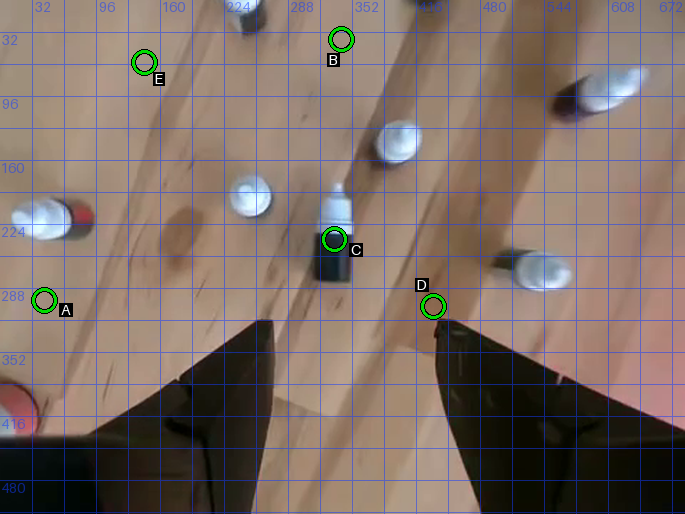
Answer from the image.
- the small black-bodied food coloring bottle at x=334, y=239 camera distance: 21.7 cm
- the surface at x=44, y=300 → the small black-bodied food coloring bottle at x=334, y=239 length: 14.9 cm
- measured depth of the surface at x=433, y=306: 24.3 cm
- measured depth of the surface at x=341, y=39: 23.1 cm
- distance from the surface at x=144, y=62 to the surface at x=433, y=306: 19.0 cm
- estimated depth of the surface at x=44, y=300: 22.2 cm
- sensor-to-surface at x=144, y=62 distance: 22.2 cm
